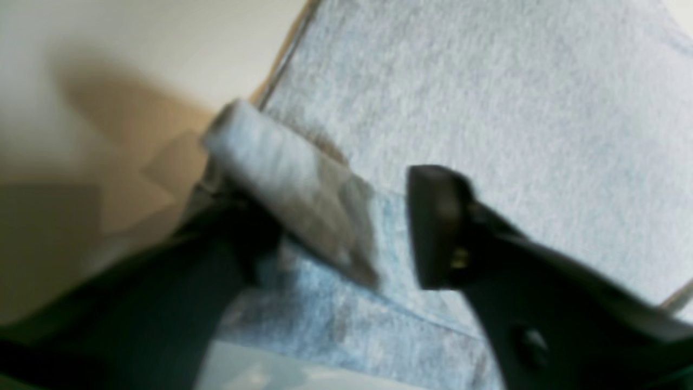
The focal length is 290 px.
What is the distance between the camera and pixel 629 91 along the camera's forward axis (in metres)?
0.20

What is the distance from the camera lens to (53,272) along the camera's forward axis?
0.370 feet

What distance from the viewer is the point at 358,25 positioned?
0.15 m

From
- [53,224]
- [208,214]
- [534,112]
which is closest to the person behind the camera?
[208,214]

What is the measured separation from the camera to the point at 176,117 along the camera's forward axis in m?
0.13

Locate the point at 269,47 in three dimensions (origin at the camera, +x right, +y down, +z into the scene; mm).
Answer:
(-38, -70, 136)

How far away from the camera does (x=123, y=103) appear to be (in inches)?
4.77

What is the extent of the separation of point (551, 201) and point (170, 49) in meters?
0.22

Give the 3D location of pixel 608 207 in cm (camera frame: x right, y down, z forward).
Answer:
(16.6, 0.6, 18.9)

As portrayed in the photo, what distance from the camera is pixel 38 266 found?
0.11 metres

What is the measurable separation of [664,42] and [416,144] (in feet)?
0.71

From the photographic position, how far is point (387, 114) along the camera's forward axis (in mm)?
149

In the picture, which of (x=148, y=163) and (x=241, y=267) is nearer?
(x=241, y=267)

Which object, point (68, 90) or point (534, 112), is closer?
point (68, 90)

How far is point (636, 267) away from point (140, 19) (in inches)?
12.40

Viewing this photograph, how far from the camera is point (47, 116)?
114 mm

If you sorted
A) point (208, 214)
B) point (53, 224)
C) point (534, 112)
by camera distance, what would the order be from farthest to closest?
1. point (534, 112)
2. point (53, 224)
3. point (208, 214)

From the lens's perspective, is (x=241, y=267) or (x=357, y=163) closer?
(x=241, y=267)

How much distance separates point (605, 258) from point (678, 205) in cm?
8.1

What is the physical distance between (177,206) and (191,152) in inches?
0.94

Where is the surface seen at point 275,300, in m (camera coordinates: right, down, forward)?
(-0.033, 0.043, 0.124)

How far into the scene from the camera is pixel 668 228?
0.667ft
